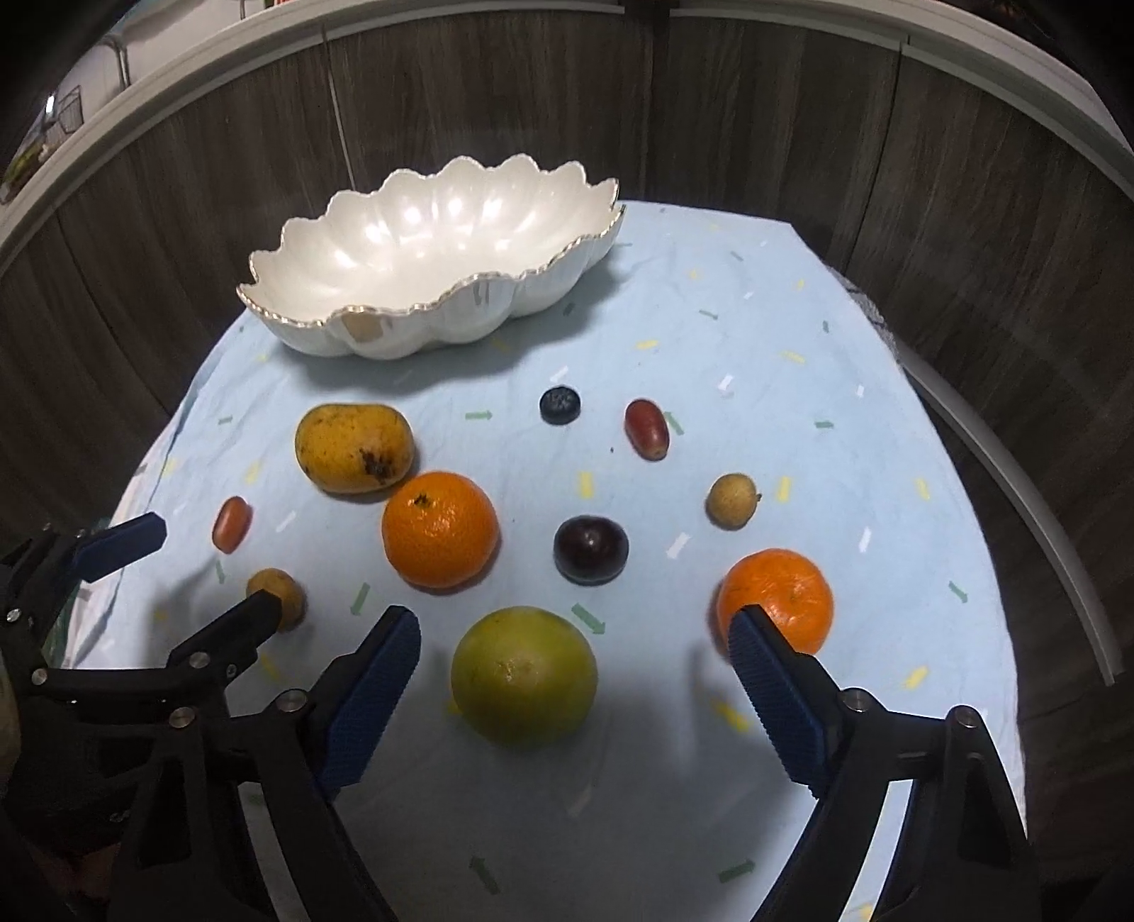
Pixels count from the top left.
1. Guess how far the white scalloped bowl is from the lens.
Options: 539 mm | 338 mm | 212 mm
338 mm
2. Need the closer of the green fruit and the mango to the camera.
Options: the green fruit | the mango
the green fruit
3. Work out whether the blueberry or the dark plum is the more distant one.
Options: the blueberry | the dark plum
the blueberry
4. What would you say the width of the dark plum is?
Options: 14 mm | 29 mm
29 mm
